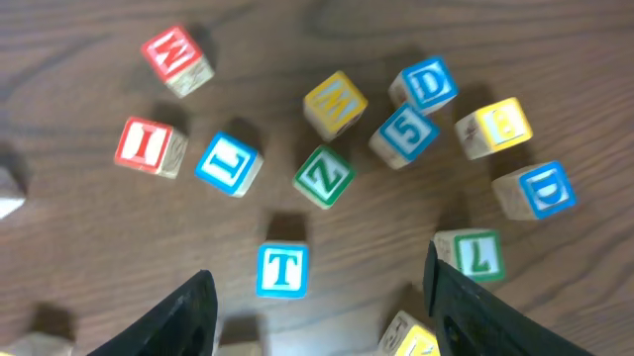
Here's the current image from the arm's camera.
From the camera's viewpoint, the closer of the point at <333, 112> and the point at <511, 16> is the point at <333, 112>.
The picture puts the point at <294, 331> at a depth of 21.9 centimeters.
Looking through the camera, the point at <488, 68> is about 24.9 centimeters away.
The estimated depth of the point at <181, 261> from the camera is 22.2 centimeters.
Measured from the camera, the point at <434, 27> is 25.2 centimeters away.
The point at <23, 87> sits 23.1 centimeters from the camera.
